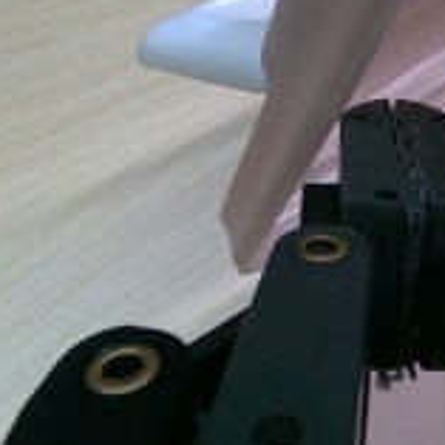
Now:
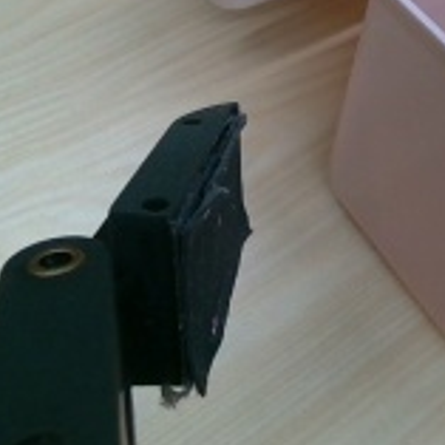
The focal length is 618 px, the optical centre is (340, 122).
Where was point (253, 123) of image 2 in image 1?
hidden
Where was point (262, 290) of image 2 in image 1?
out of view
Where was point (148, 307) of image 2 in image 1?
on the gripper
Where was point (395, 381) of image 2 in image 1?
out of view
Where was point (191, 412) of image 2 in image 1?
out of view
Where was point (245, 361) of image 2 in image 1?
out of view
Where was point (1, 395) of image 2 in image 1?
on the gripper
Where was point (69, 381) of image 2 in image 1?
on the gripper
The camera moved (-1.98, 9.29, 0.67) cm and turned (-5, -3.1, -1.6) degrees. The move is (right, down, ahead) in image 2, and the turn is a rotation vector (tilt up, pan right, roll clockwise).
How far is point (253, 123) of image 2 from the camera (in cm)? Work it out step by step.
Match in image 1: hidden, so can't triangulate
Depth ≈ 28.6 cm
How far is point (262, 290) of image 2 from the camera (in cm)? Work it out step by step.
Match in image 1: out of view, so can't triangulate
Depth ≈ 24.2 cm
